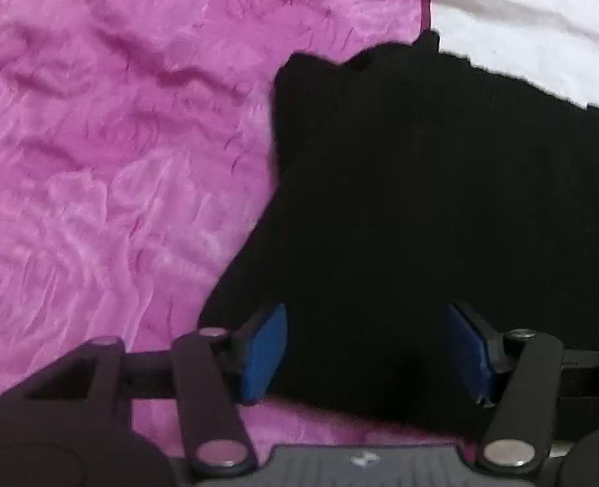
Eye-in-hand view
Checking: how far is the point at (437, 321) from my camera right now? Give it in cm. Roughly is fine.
It's about 20 cm away.
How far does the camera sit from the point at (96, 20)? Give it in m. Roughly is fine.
I'd say 0.29 m.
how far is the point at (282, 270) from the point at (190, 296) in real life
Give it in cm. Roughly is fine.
Approximately 4 cm.
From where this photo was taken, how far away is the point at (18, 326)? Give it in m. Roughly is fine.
0.19 m, roughly.
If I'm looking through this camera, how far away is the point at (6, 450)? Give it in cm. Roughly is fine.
Close to 6 cm.
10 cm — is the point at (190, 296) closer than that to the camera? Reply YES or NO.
NO
